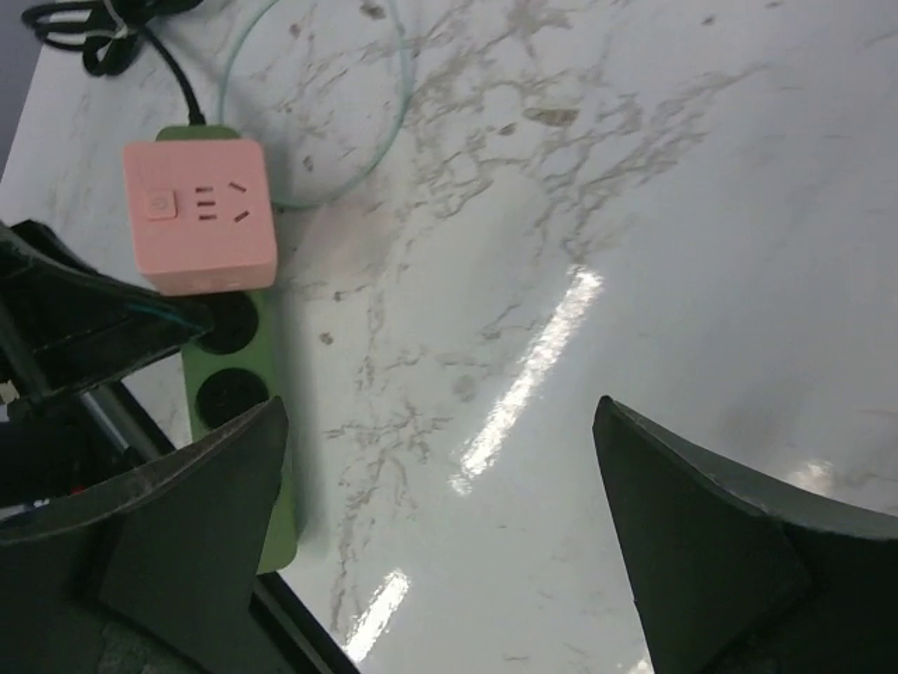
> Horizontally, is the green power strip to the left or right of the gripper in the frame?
left
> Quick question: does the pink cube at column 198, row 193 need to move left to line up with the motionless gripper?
No.
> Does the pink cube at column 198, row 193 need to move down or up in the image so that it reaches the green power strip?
down
